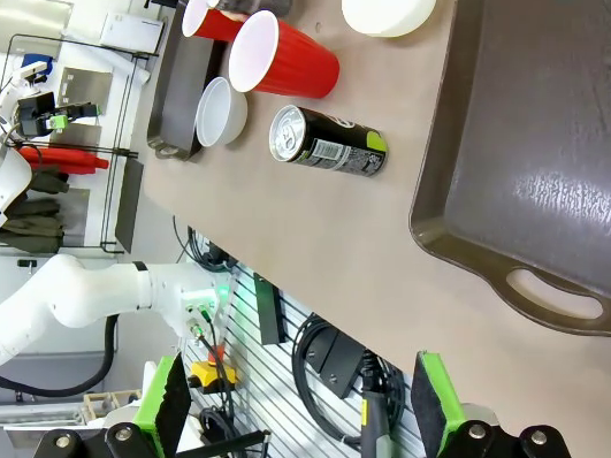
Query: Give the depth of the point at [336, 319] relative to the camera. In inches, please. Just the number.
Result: 18.5
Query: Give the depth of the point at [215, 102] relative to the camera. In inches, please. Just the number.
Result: 25.7
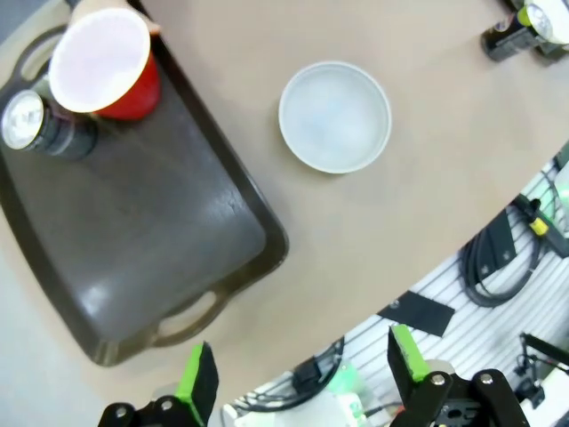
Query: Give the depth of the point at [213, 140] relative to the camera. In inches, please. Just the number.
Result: 13.2
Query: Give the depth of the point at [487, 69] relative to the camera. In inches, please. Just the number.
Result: 13.8
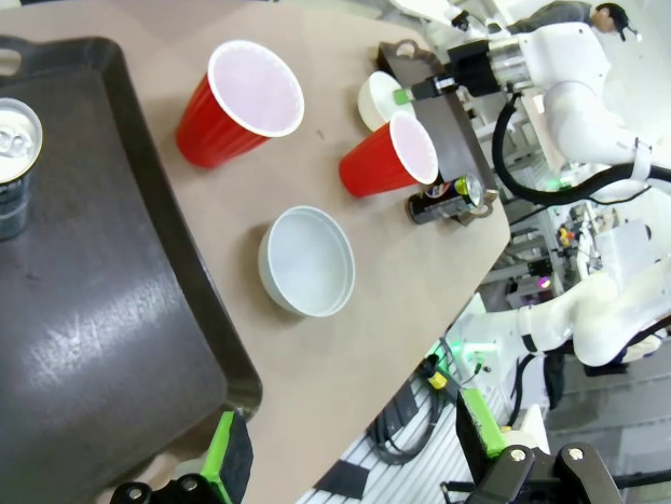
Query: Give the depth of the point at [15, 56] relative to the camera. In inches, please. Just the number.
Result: 9.2
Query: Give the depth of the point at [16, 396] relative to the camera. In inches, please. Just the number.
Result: 8.1
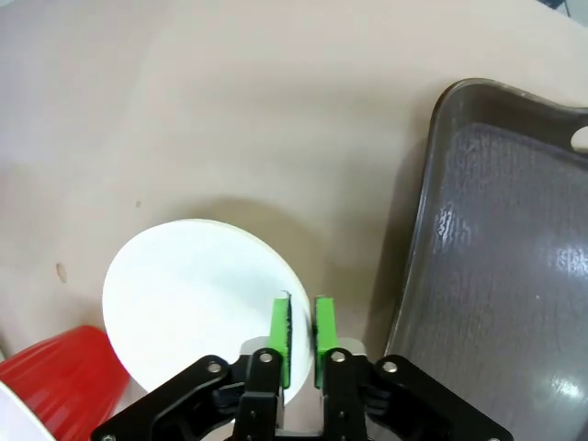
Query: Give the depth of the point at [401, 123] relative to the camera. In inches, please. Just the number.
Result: 6.6
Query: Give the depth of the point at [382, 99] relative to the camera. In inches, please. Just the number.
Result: 6.6
